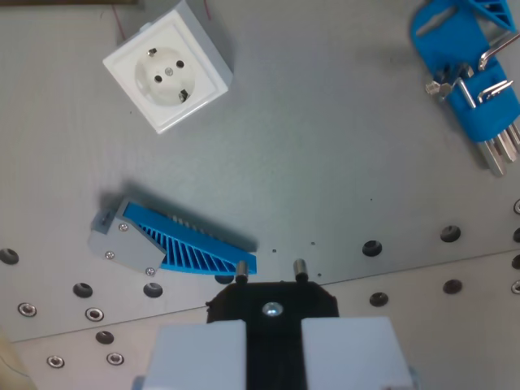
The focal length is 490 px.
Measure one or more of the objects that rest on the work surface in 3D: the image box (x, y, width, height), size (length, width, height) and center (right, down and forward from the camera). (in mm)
- blue gray clamp tool: [88, 199, 169, 77], [141, 42, 42], [-71, 45, 426] mm

